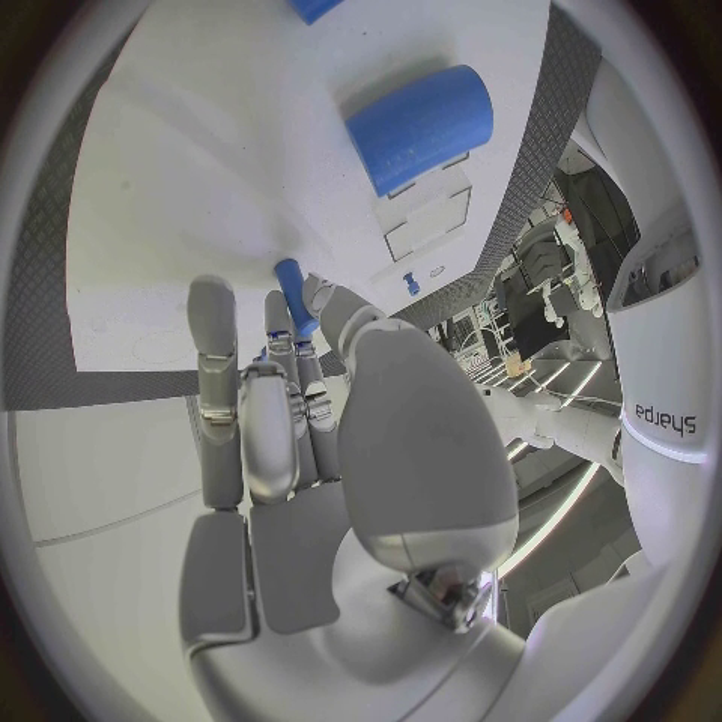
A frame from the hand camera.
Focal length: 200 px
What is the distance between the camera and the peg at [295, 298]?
12.6 cm
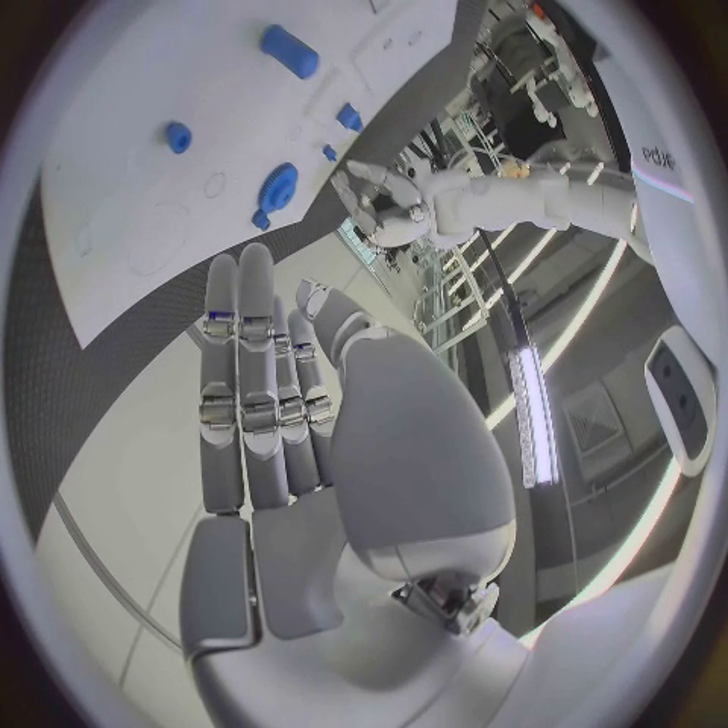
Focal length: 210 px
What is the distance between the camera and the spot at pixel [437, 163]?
61.0 cm
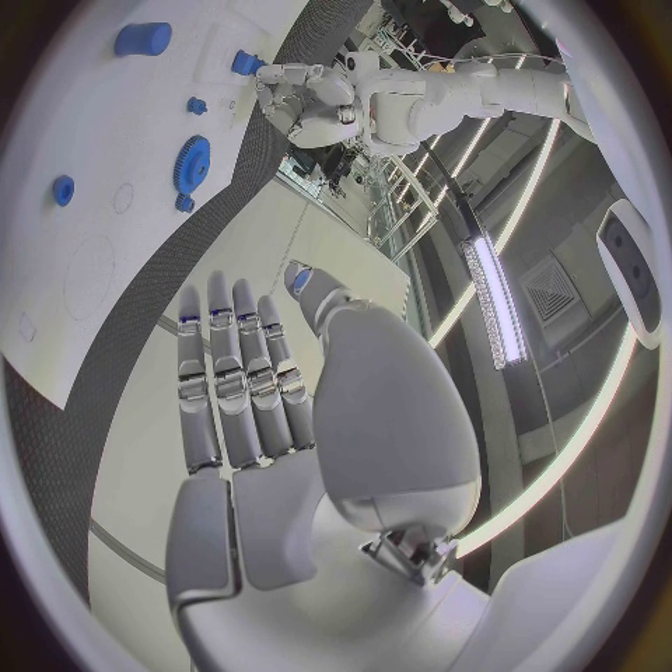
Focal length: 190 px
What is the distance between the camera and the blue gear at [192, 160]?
13.6 cm
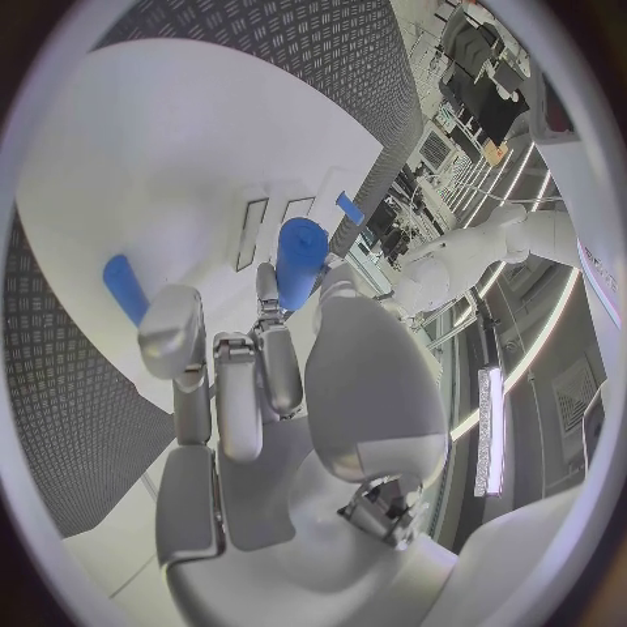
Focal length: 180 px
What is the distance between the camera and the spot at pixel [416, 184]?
57.1 cm
